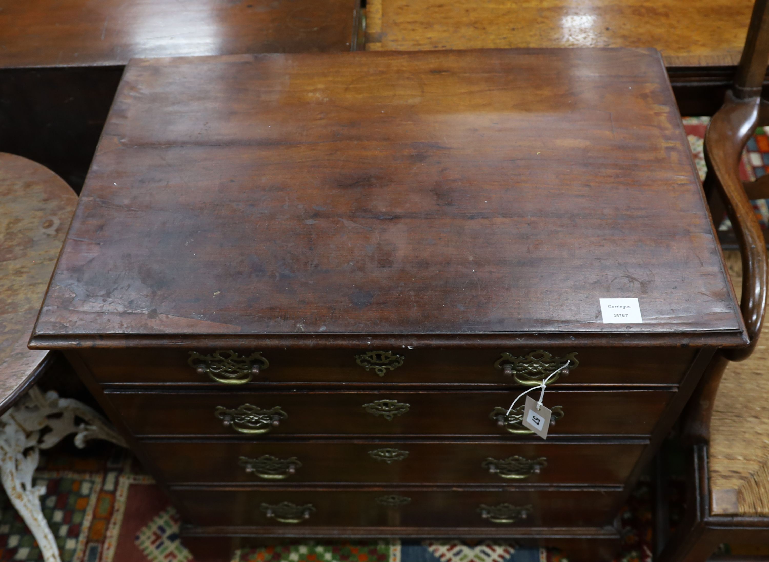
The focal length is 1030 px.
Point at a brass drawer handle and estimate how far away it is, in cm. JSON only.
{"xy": [535, 366], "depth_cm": 126.6}
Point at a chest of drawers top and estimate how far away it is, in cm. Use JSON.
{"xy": [392, 205], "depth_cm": 130.9}
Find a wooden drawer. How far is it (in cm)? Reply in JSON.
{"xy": [407, 370], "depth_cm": 129.3}
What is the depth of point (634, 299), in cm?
121.2
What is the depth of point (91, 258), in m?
1.274
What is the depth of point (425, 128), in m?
1.390
